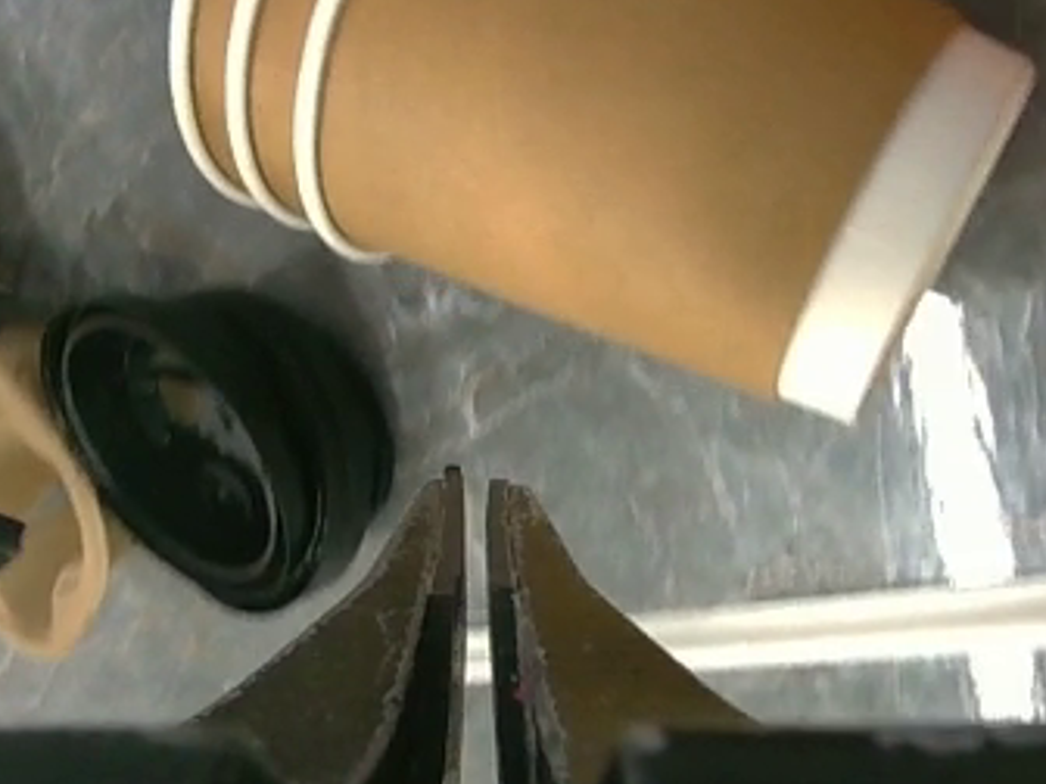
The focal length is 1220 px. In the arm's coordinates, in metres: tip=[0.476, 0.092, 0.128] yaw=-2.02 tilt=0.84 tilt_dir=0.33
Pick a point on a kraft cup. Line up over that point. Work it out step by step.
Kraft cup: pixel (593, 88)
Spot straight below the gripper: (697, 388)
Offset right in the picture: about -0.009 m
Offset up in the picture: about 0.047 m
Picture right, in the arm's axes = (cos(yaw), sin(yaw)) = (cos(-2.02), sin(-2.02)) = (-0.434, -0.901)
Picture up, in the arm's axes = (-sin(yaw), cos(yaw)) = (0.901, -0.434)
Move = offset right * picture right + offset up * picture up = -0.009 * (-0.434, -0.901) + 0.047 * (0.901, -0.434) = (0.046, -0.012) m
New position = tip + move = (0.476, 0.092) + (0.046, -0.012) = (0.522, 0.080) m
Distance to move = sqrt(0.046^2 + (-0.012)^2) = 0.048 m
Lined up to begin with (within 0.02 m)? 0.048 >= 0.02, so no
